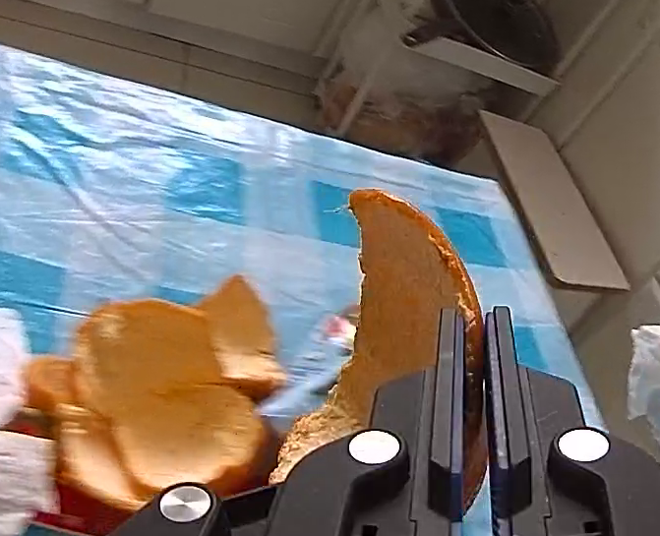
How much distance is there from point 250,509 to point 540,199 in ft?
3.016

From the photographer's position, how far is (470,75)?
3.483 ft

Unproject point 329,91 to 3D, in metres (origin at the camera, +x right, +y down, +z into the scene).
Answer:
(-0.007, -0.329, 1.110)

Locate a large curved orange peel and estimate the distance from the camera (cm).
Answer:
(404, 292), 14.0 cm

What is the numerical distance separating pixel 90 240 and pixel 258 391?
136 mm

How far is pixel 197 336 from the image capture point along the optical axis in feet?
0.912

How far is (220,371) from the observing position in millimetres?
282

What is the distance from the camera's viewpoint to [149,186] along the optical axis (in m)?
0.376

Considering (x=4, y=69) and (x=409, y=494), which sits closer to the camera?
(x=409, y=494)

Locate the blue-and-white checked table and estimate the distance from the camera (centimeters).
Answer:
(153, 174), 38.3 centimeters

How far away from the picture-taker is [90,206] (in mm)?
346

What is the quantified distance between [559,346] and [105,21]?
1047 mm

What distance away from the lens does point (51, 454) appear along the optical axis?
0.211m

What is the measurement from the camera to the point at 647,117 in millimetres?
871

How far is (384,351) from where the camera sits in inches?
6.08

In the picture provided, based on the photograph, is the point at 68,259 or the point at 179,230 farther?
the point at 179,230

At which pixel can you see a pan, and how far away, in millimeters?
[488, 17], 1001 millimeters

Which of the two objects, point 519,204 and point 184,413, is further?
point 519,204

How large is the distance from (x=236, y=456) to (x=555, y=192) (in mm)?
840

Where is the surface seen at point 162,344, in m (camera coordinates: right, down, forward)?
(-0.080, 0.037, 0.279)
